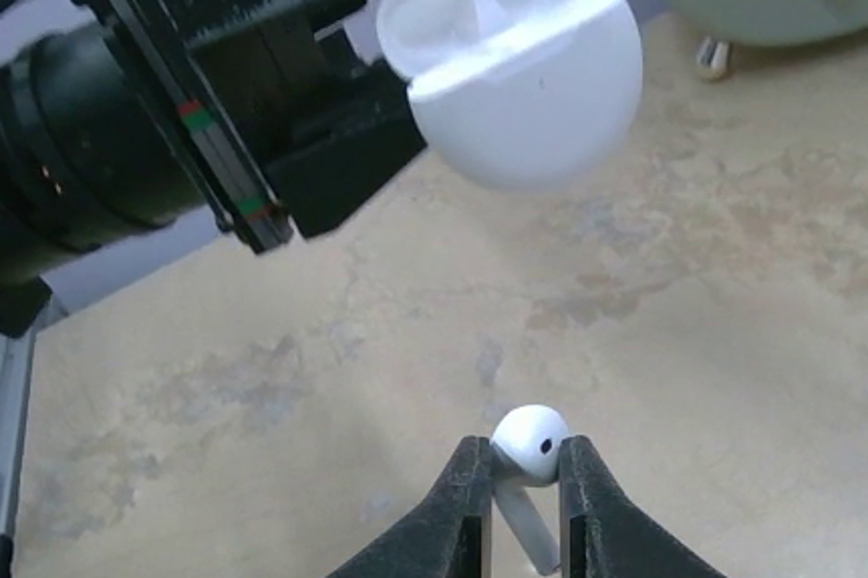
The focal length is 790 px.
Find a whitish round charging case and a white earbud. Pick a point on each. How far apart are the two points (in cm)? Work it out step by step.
Whitish round charging case: at (516, 57), depth ≈ 15.5 cm
White earbud: at (530, 434), depth ≈ 14.4 cm
Difference in the image plane ≈ 7.3 cm
Depth difference = 15.5 − 14.4 = 1.1 cm
Distance = √(difference in the image plane² + depth difference²) = √(7.3² + 1.1²) = 7.4 cm
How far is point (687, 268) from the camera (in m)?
0.405
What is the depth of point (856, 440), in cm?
30.1
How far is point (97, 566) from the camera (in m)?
0.379
